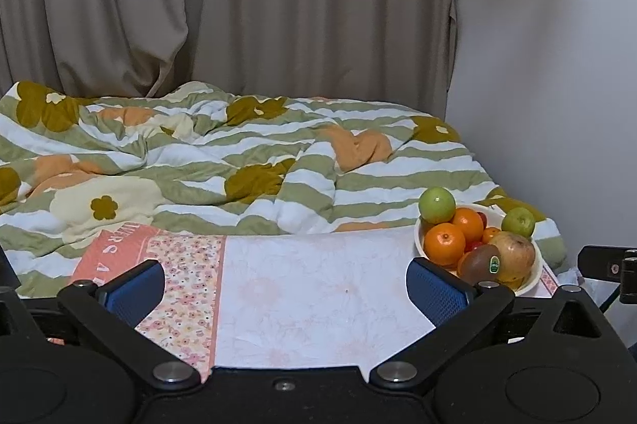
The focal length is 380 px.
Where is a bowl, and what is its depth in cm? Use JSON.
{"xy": [493, 216], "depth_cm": 54.0}
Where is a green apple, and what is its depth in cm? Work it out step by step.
Position in the image: (437, 204)
Endpoints: (437, 187), (437, 224)
Size in pixels = 224 - 187 = 37 px
Physical size ~ 5.1 cm
Depth = focal length * physical size / size in pixels = 380 * 5.1 / 37 = 52.4 cm
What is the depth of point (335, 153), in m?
1.053
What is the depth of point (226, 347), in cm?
37.5
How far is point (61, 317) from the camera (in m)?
0.084
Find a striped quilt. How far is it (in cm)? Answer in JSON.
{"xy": [56, 169], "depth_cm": 90.7}
